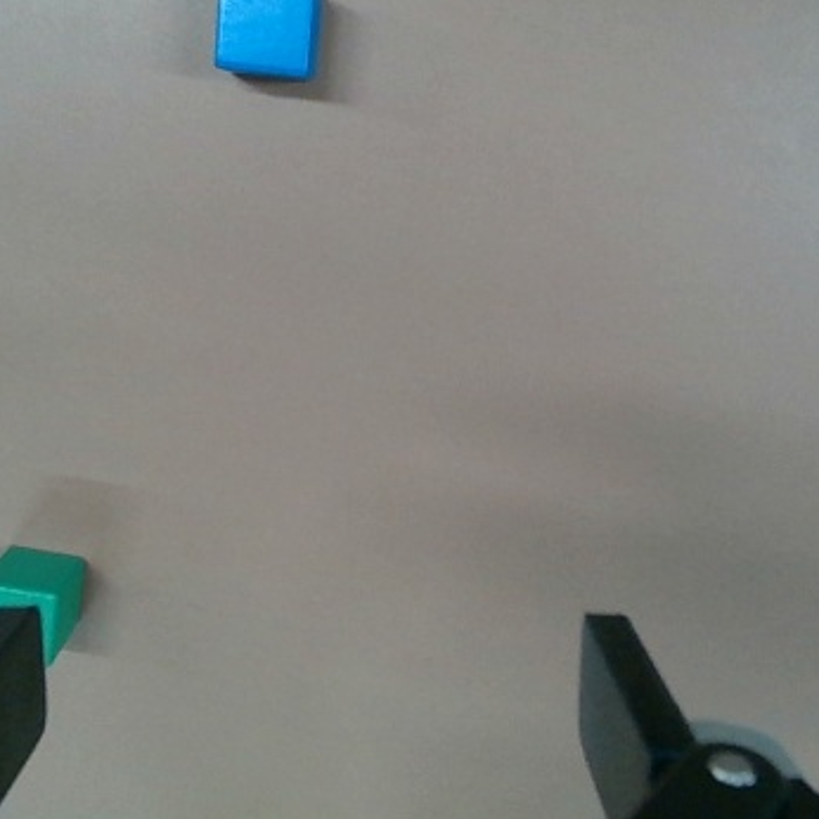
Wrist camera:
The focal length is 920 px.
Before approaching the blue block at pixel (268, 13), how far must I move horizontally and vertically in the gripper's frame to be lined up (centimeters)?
left by 4 and up by 17
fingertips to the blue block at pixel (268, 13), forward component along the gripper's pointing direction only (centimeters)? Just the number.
33
